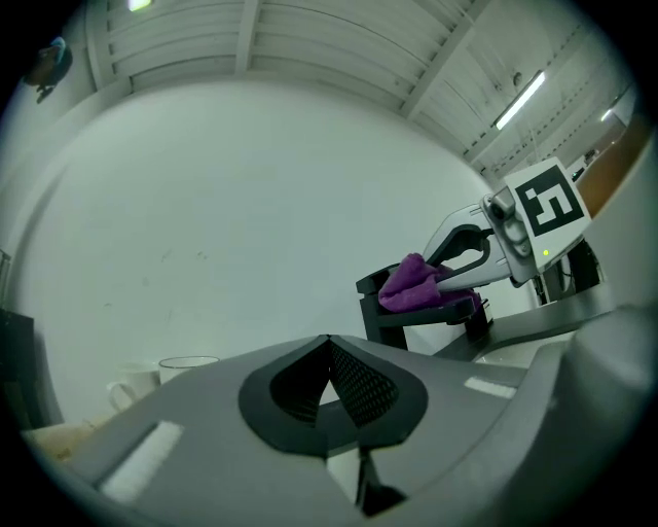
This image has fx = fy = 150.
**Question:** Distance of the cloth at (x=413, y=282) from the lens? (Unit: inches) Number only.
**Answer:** 6.5

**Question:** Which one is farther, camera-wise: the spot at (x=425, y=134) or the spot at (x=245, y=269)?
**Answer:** spot at (x=425, y=134)

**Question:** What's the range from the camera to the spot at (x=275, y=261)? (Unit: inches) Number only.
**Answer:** 9.9

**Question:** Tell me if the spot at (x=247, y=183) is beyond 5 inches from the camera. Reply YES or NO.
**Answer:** YES

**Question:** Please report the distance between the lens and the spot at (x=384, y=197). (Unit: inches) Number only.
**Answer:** 16.4

